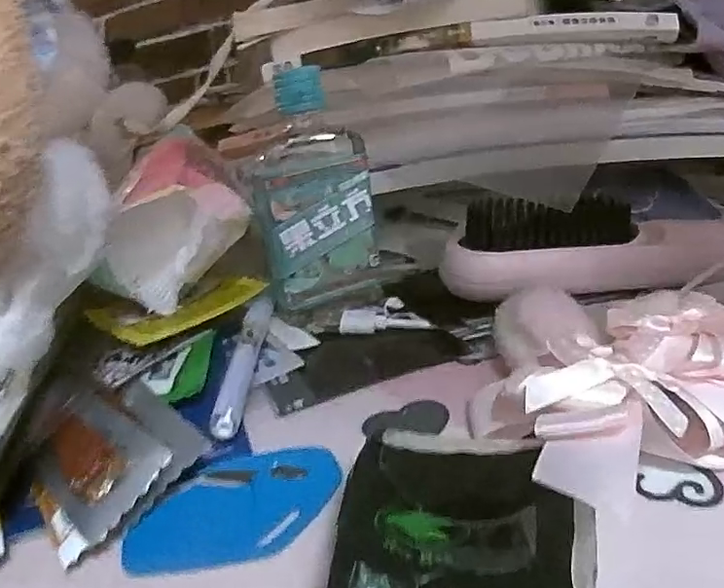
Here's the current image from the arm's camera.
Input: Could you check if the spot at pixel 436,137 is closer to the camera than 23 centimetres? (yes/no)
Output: no
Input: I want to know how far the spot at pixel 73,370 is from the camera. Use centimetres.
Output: 23.6 centimetres
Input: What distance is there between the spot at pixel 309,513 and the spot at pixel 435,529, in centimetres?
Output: 4.6 centimetres
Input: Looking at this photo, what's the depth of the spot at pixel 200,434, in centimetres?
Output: 19.7 centimetres
